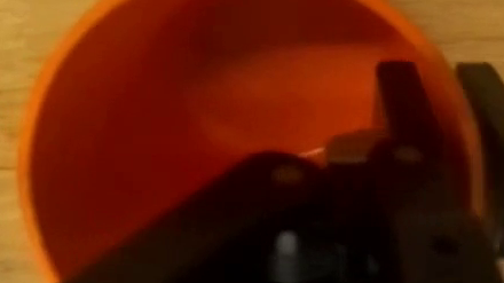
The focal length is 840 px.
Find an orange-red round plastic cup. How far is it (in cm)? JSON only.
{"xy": [211, 69], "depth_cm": 20.7}
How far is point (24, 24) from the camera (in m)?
0.23
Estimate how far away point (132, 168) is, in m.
0.18
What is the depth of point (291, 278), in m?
0.12
